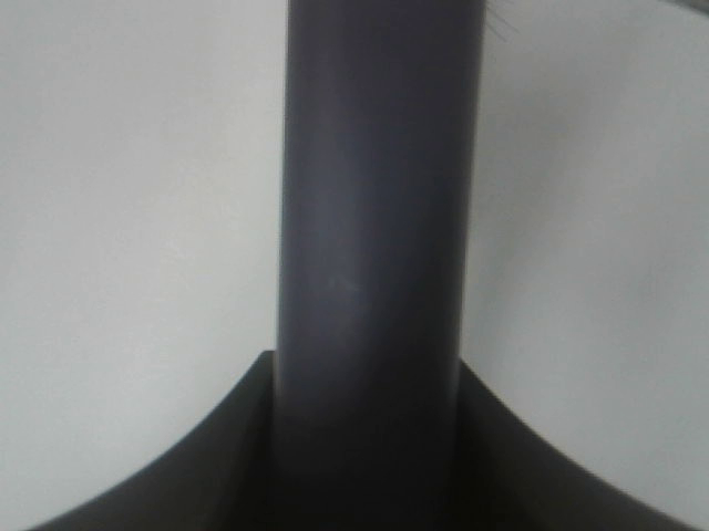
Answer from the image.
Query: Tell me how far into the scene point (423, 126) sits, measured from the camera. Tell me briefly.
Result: Relative to the camera, point (423, 126) sits at a depth of 9.0 cm.
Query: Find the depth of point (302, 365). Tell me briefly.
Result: Point (302, 365) is at a depth of 9.2 cm.
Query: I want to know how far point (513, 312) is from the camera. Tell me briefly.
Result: Measured from the camera, point (513, 312) is 26.4 cm away.
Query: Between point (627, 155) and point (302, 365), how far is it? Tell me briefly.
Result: Point (627, 155) lies at a distance from point (302, 365) of about 21.4 cm.
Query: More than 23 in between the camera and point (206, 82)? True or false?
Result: false
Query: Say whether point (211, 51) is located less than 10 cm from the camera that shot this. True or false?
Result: false
